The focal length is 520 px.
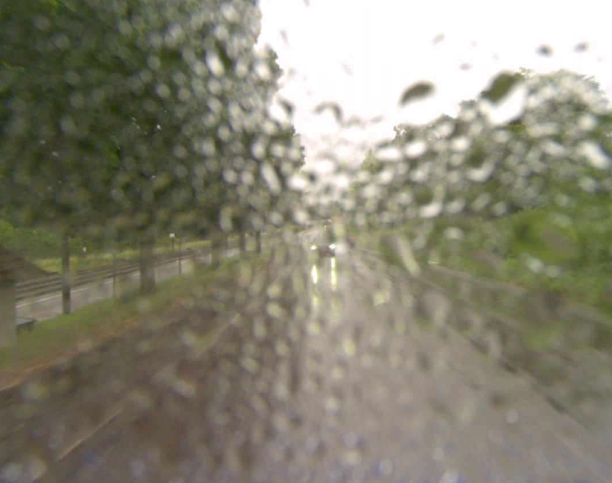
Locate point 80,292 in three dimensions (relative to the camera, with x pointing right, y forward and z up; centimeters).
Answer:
(-1323, 3236, -299)

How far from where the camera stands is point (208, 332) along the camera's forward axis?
28.6ft

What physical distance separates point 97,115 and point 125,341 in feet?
10.9

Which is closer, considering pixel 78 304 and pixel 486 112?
pixel 78 304

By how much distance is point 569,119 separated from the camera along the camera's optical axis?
34.0 meters

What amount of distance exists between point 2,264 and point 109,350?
25.2 ft

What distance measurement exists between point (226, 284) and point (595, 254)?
10.1m

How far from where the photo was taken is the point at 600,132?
3312cm

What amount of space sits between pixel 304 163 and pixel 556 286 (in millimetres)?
23058

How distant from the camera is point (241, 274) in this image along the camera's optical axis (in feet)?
63.2

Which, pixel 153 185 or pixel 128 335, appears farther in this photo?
pixel 153 185

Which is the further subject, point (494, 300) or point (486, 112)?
point (486, 112)

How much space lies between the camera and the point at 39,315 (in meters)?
25.4

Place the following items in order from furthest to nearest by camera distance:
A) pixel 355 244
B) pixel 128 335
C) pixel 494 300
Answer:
pixel 355 244
pixel 494 300
pixel 128 335

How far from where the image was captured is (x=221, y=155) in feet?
49.7

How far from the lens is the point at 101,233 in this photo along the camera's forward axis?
41.2 ft

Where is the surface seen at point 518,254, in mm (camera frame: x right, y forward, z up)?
(7312, 17243, -457)

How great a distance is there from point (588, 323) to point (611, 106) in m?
32.4

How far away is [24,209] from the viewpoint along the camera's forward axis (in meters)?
13.7

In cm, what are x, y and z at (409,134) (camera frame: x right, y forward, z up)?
(1323, 6441, 1341)

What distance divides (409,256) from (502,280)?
17.0 metres

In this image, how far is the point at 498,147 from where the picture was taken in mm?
35353

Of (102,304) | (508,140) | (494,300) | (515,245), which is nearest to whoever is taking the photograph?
(515,245)
